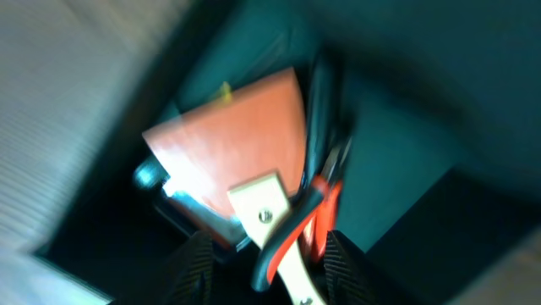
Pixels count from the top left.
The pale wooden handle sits 7.0 inches from the camera.
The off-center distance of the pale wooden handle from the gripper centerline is 0.3 inches to the left.
